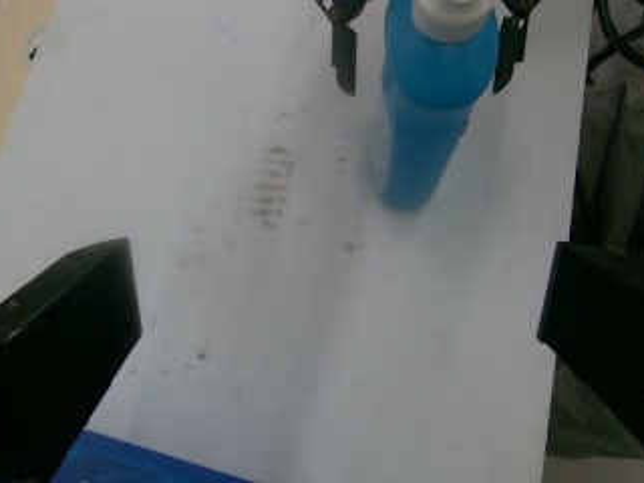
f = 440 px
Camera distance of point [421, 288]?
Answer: about 34.3cm
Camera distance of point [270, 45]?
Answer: about 40.1cm
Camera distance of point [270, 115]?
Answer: about 38.4cm
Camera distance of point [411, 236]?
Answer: about 35.4cm
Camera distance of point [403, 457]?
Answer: about 31.6cm
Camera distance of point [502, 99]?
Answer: about 37.7cm
